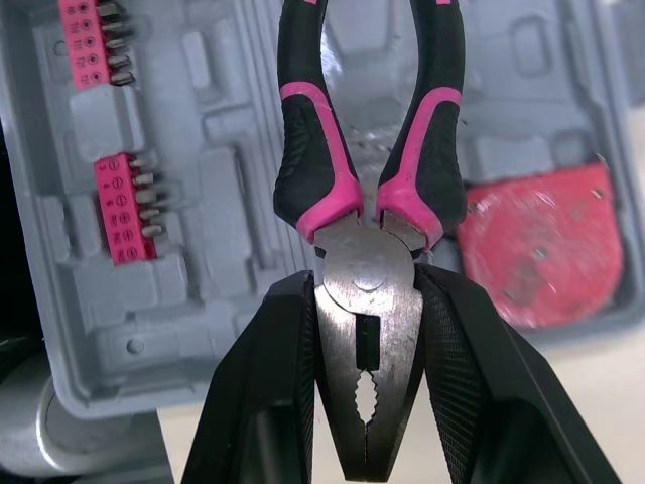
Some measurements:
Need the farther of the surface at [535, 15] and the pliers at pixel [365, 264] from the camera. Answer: The surface at [535, 15].
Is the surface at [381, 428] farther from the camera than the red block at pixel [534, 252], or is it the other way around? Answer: The red block at pixel [534, 252].
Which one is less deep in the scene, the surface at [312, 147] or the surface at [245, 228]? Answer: The surface at [312, 147].
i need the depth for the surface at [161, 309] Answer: 0.17 metres.
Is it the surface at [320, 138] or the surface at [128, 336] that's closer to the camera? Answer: The surface at [320, 138].
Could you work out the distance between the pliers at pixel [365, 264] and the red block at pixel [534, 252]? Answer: 0.09 metres.
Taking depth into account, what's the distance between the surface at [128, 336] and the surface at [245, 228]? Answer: 0.07 metres.
